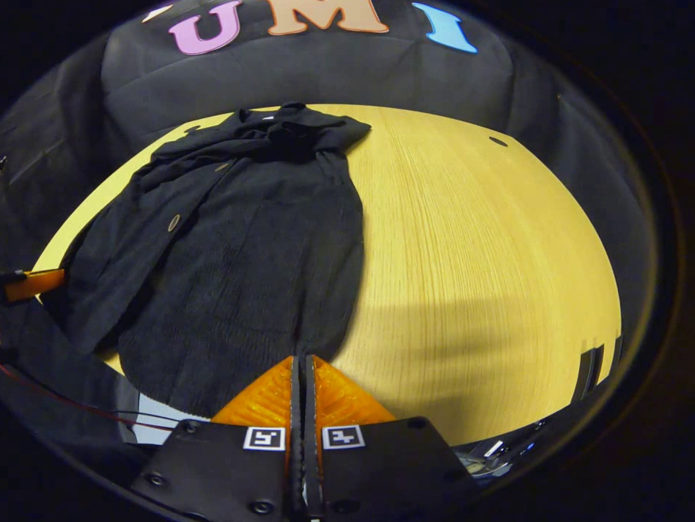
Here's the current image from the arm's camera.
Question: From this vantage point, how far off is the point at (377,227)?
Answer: 213 mm

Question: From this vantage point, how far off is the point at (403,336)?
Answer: 147 mm

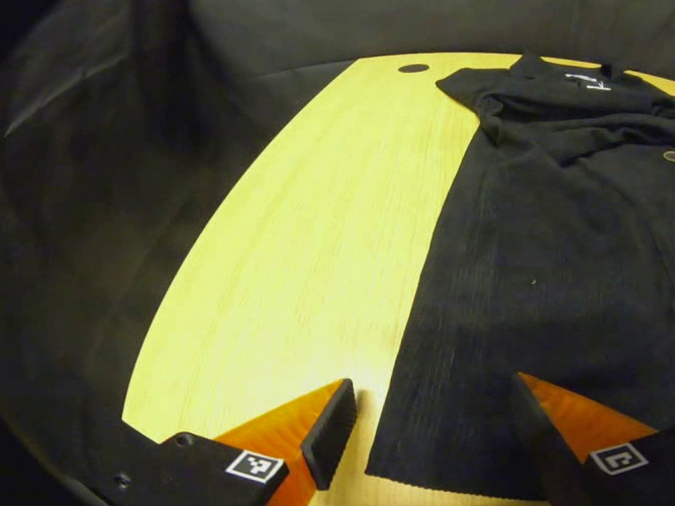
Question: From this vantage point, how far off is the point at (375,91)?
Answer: 393 mm

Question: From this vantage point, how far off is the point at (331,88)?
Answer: 445 mm

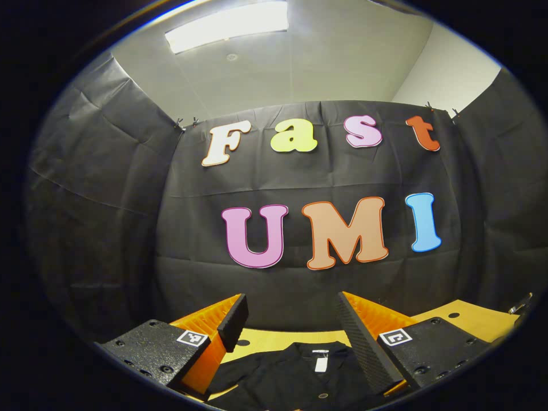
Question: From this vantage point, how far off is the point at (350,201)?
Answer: 656 mm

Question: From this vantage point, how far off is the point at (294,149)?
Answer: 798 mm

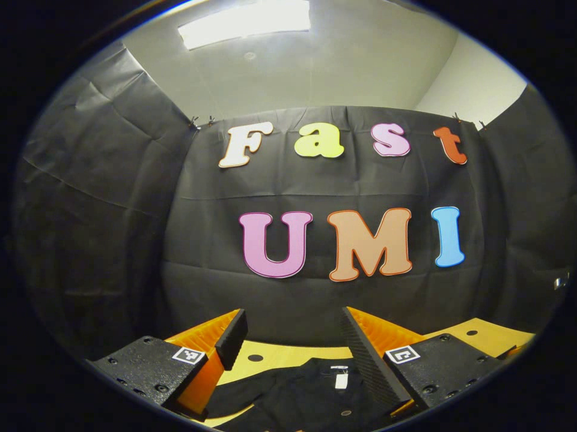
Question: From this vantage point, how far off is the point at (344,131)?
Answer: 798 mm

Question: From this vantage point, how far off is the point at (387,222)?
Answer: 640 mm

